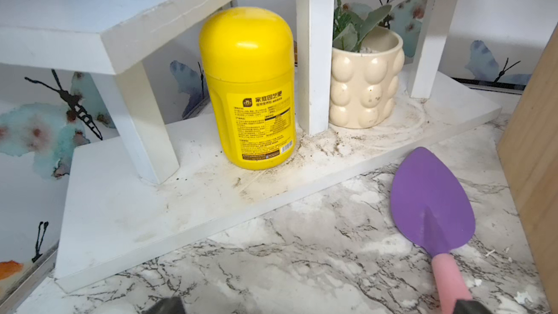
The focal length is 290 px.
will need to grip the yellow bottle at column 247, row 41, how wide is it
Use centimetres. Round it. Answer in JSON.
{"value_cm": 7}
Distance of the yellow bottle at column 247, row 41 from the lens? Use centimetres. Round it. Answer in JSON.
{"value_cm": 20}
